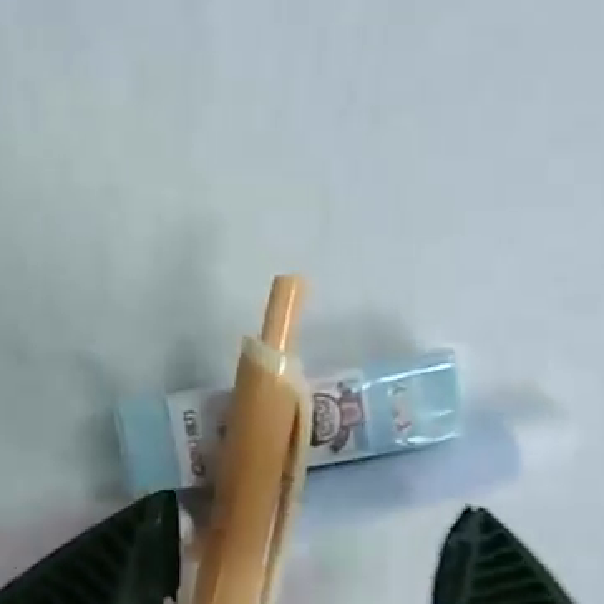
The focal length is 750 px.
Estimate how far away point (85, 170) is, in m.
0.14
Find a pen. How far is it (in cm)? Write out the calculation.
Pixel: (263, 462)
Endpoints: (208, 531), (281, 545)
Size in pixels = sqrt((281 - 208)**2 + (545 - 531)**2) = 74 px
Physical size ~ 1.4 cm
Depth = focal length * physical size / size in pixels = 750 * 1.4 / 74 = 14.2 cm
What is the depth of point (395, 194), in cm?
14.1
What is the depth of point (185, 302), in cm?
14.4
